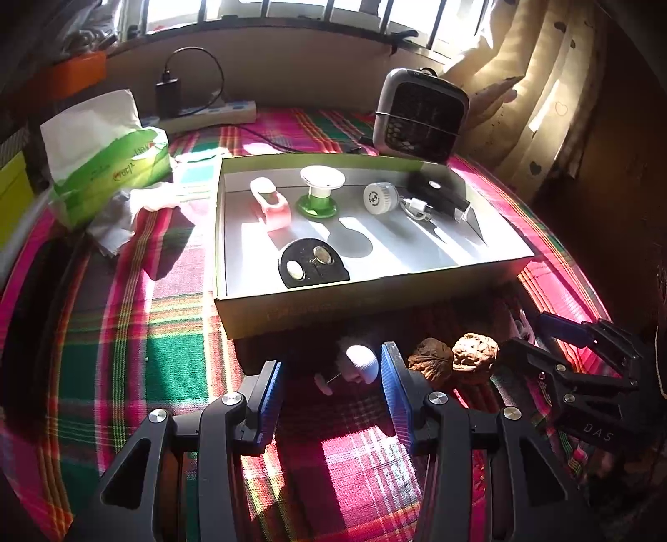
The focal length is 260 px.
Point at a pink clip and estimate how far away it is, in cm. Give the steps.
Pixel: (276, 215)
Edge pixels: (259, 206), (285, 198)
Size in pixels = sqrt((285 - 259)**2 + (206 - 198)**2) = 27 px
Actual size ~ 1.9 cm
Depth = focal length * actual size / size in pixels = 260 * 1.9 / 27 = 18.3 cm
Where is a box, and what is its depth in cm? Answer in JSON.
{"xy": [399, 262], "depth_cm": 18.4}
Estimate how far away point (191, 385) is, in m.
0.108
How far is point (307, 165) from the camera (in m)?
0.211
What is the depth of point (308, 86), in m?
0.456
